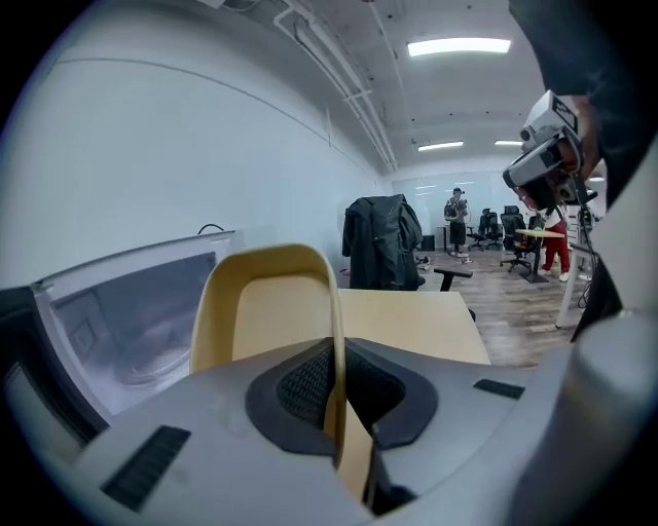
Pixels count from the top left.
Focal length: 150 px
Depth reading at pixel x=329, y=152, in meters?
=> 1.643
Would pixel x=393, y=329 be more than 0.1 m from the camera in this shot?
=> Yes.
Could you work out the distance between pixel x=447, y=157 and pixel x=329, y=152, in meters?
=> 3.683
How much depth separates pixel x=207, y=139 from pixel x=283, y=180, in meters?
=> 0.496
